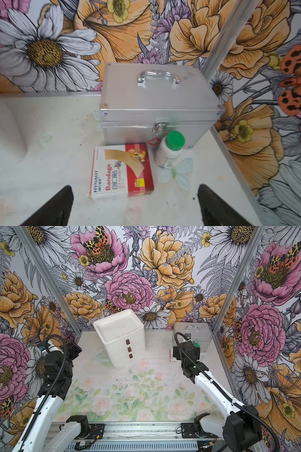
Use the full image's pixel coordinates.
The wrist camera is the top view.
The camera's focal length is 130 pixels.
1. I'm wondering whether the green-capped white bottle at pixel x=171, y=148 is less wide than 1.4 inches.
no
